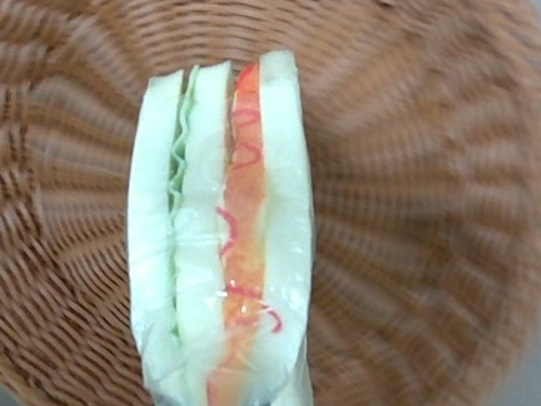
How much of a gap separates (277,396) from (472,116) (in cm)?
16.9

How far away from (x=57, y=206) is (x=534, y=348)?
259 mm

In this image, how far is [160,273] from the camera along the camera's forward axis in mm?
141

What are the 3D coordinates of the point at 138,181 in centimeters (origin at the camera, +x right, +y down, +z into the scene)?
(-3.6, -0.6, 15.7)

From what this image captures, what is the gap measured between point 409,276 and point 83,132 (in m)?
0.179

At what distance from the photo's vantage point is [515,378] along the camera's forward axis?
0.986 ft

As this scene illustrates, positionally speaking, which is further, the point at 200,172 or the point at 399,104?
the point at 399,104

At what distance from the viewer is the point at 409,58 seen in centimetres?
25.9

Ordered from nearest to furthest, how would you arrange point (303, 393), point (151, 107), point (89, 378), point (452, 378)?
point (303, 393)
point (151, 107)
point (452, 378)
point (89, 378)

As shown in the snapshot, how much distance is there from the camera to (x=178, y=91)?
0.574 feet

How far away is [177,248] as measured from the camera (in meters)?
0.144

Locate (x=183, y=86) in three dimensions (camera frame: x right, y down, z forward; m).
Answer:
(-0.027, -0.036, 0.177)

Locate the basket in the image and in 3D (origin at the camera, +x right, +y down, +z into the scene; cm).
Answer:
(437, 203), at (7.9, 0.0, 27.1)

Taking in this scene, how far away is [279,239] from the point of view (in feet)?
0.467

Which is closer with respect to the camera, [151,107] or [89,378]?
[151,107]

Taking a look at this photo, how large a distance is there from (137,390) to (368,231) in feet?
0.488

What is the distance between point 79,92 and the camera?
0.942 feet

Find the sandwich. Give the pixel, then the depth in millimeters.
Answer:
(218, 277), 138 millimeters

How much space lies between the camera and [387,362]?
0.918 feet
